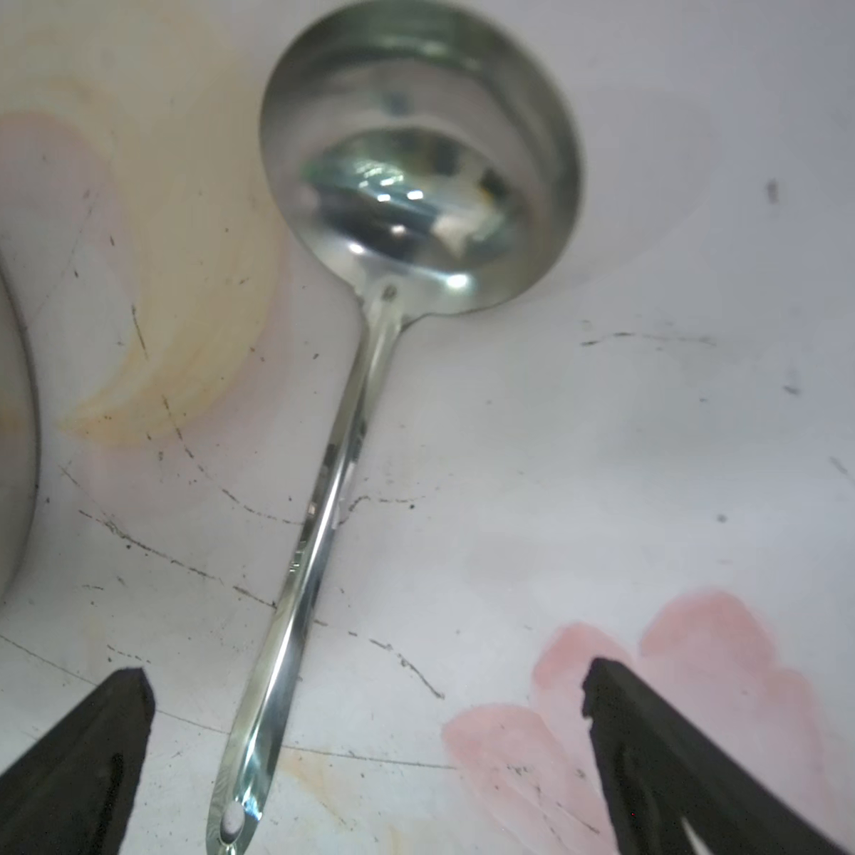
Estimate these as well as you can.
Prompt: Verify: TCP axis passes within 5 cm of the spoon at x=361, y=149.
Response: No.

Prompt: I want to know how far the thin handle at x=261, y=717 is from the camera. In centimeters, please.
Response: About 18.0 cm.

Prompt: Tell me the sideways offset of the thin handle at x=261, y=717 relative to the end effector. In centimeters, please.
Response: Left by 3.8 cm.

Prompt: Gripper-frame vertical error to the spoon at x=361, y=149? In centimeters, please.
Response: Up by 9.0 cm.

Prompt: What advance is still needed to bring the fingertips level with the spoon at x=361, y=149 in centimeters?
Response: About 8.5 cm.

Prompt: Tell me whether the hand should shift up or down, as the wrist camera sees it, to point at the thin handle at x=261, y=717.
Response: Down.

